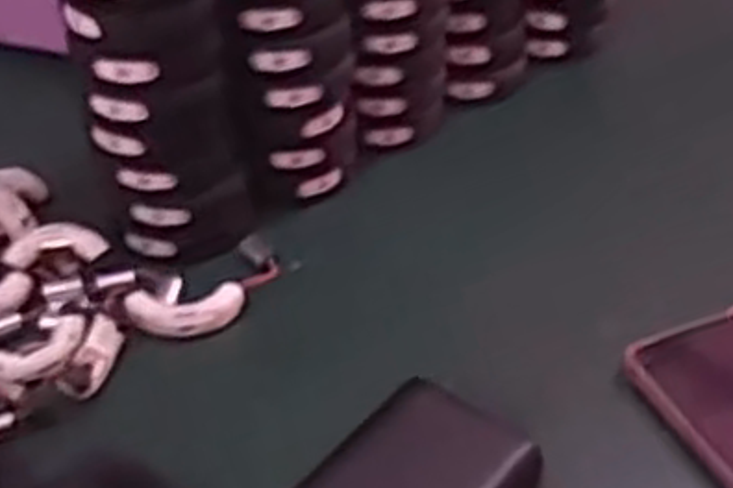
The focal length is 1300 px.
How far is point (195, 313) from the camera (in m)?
0.638
